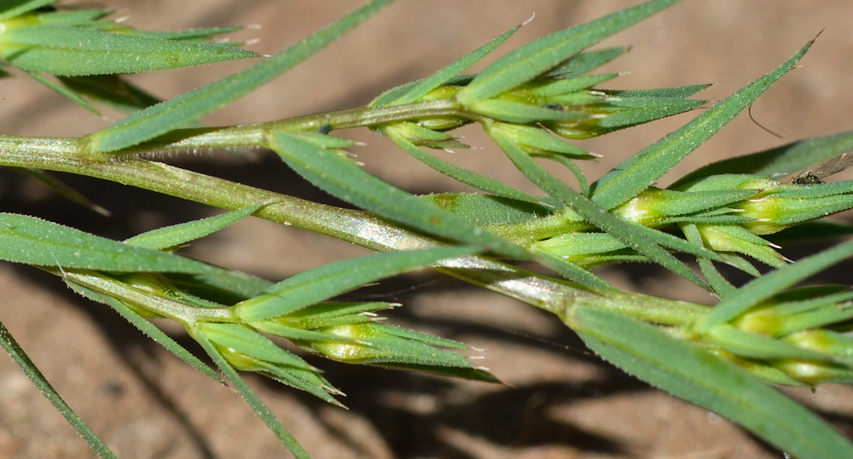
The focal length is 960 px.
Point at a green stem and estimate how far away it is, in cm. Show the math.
Location: (268, 127)
Endpoints: (5, 137), (479, 117)
Apparent size = √((479 − 5)² + (137 − 117)²) = 474 px
Actual size ≈ 1.5 cm
Distance from the camera = focal length × actual size ÷ apparent size = 960 × 1.5 ÷ 474 = 3.0 cm
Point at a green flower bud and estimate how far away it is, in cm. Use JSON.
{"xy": [265, 358], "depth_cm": 3.0}
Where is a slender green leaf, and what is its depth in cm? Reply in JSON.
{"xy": [381, 194], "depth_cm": 2.6}
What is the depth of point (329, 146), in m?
0.028
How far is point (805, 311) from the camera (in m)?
0.027
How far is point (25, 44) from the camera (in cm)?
3.5
